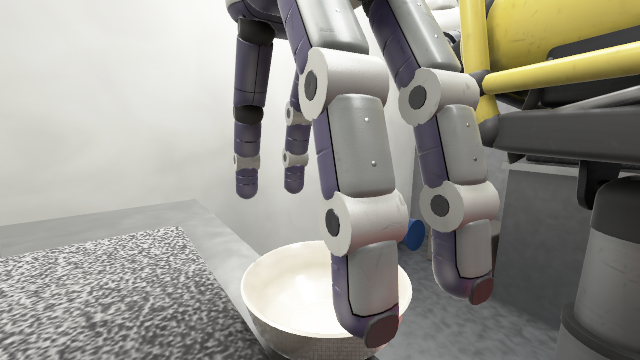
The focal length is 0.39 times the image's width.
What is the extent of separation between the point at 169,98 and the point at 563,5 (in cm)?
150.8

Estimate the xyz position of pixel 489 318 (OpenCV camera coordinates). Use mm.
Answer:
(979, 800, 1538)

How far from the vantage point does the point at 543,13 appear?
1.192 ft

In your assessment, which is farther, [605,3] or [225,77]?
[225,77]

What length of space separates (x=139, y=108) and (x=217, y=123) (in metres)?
0.373

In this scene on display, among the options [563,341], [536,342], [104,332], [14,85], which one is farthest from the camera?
[536,342]

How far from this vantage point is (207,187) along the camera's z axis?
61.13 inches

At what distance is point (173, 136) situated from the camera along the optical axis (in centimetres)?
140.7

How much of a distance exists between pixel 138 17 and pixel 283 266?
151.2 centimetres

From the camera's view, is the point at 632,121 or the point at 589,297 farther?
the point at 589,297

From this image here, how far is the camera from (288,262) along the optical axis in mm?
298

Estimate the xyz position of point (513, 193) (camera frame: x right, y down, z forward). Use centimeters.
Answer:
(112.4, 7.8, 154.5)

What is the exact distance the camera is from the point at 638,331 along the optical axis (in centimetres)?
34.1

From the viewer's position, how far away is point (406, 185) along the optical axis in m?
2.760

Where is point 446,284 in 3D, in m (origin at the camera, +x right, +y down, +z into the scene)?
(0.061, 0.050, 0.128)

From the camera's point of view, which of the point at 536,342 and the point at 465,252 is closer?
the point at 465,252

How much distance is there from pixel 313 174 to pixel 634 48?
5.860 ft

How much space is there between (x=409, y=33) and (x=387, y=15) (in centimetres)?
2.1

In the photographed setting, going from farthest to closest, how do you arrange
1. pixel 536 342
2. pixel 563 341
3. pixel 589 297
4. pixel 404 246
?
pixel 404 246
pixel 536 342
pixel 563 341
pixel 589 297

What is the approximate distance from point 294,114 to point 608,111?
33.9 centimetres

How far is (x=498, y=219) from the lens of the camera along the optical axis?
220.6 cm

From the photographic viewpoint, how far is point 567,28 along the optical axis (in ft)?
1.129

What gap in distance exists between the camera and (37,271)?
30.7 cm
